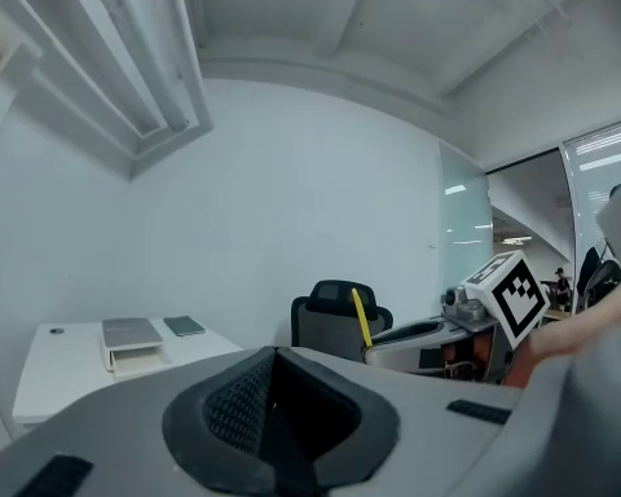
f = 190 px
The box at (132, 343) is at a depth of 1.4 feet.
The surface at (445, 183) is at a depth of 5.4 feet.
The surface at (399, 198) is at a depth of 4.8 feet.
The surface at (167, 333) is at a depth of 2.3 feet.
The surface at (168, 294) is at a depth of 3.2 feet.
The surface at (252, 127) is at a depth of 3.9 feet.
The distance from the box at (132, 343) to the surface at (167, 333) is 1.0 feet.
